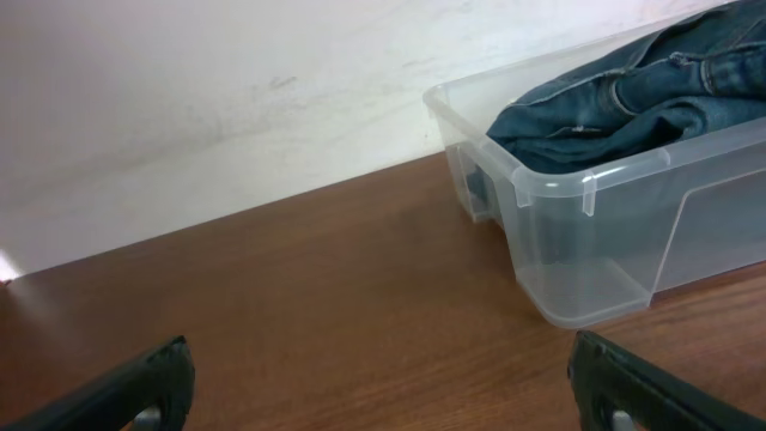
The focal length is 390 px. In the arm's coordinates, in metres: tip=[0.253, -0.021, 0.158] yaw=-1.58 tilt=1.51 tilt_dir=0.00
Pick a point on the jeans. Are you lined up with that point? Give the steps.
Jeans: at (676, 87)
Going straight down, the gripper lands: below the image
Error right in the image ≈ 0.170 m
Error up in the image ≈ 0.160 m
Image right, in the arm's axes = (cos(yaw), sin(yaw)) = (cos(-1.58), sin(-1.58)) = (-0.009, -1.000)
Image up, in the arm's axes = (-sin(yaw), cos(yaw)) = (1.000, -0.009)
Move = error right × image right + error up × image up = 0.170 × (-0.009, -1.000) + 0.160 × (1.000, -0.009) = (0.158, -0.171) m
Target = tip + move = (0.253, -0.021) + (0.158, -0.171) = (0.411, -0.192) m
Length of the move = √(0.158² + (-0.171)²) = 0.233 m
Lined up (within 0.02 m)? 0.233 ≥ 0.02, so no
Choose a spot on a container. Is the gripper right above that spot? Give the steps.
Container: at (639, 225)
Going straight down, the gripper lands: below the image
Error right in the image ≈ 0.143 m
Error up in the image ≈ 0.138 m
Image right, in the arm's axes = (cos(yaw), sin(yaw)) = (cos(-1.58), sin(-1.58)) = (-0.009, -1.000)
Image up, in the arm's axes = (-sin(yaw), cos(yaw)) = (1.000, -0.009)
Move = error right × image right + error up × image up = 0.143 × (-0.009, -1.000) + 0.138 × (1.000, -0.009) = (0.137, -0.144) m
Target = tip + move = (0.253, -0.021) + (0.137, -0.144) = (0.390, -0.165) m
Length of the move = √(0.137² + (-0.144)²) = 0.199 m
Lined up (within 0.02 m)? 0.199 ≥ 0.02, so no
